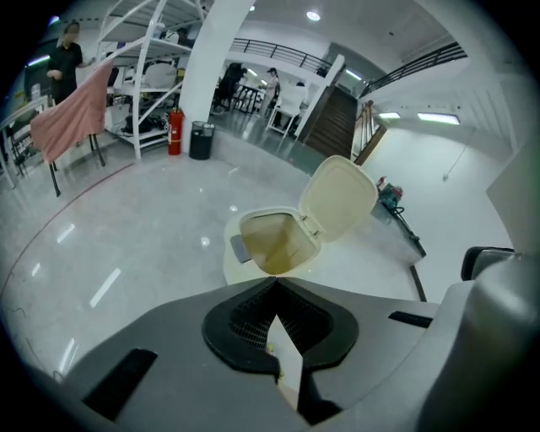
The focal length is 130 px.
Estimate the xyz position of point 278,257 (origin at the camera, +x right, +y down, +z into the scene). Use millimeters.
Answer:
(29, 198, 578)

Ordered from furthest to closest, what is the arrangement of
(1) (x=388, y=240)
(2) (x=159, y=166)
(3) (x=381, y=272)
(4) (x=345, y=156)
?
(4) (x=345, y=156)
(1) (x=388, y=240)
(3) (x=381, y=272)
(2) (x=159, y=166)

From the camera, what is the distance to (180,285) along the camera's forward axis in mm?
437

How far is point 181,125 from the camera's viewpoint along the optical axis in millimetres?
889

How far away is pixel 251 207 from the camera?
3.097 ft

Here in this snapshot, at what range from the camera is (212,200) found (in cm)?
84.4

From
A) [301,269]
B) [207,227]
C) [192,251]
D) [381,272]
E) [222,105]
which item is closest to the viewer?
[301,269]

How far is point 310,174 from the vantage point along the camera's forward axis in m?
1.17

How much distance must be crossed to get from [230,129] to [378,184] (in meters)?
3.81

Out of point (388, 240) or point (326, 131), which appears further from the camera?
point (326, 131)

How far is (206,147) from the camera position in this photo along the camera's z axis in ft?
3.50

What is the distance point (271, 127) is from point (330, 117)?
216.2 cm

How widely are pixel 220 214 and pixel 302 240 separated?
57.3cm

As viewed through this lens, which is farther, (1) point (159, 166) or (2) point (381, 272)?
(2) point (381, 272)

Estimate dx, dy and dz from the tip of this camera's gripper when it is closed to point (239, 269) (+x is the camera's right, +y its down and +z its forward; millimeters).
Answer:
(-76, 57, 134)

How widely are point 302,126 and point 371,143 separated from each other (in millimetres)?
1494

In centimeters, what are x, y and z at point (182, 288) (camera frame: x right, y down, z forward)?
(-38.3, 31.1, 43.6)

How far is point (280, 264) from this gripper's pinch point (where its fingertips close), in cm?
49.5

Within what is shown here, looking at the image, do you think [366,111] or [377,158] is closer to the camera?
[366,111]

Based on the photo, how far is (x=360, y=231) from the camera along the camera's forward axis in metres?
1.32

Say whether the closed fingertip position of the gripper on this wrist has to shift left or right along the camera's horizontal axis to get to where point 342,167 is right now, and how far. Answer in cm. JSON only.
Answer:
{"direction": "right", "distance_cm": 16.9}

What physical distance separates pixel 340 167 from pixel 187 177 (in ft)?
3.45

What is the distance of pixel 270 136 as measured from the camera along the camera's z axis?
1.67m

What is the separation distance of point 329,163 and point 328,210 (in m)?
0.13

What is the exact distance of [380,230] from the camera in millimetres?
1247

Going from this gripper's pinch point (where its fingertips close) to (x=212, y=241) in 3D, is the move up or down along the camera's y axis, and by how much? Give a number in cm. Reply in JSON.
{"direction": "down", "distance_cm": 8.9}

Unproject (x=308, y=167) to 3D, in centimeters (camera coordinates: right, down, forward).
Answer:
(38.6, -51.8, 130.7)
